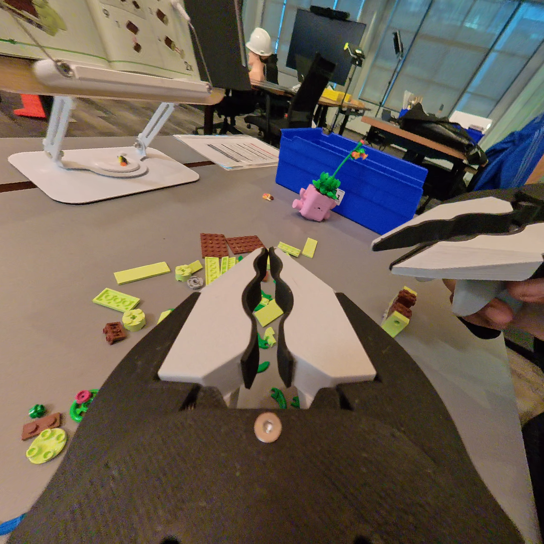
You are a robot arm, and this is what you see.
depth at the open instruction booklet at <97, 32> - 23.0 centimeters
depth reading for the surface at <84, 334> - 17.9 centimeters
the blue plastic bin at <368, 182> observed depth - 40.5 centimeters
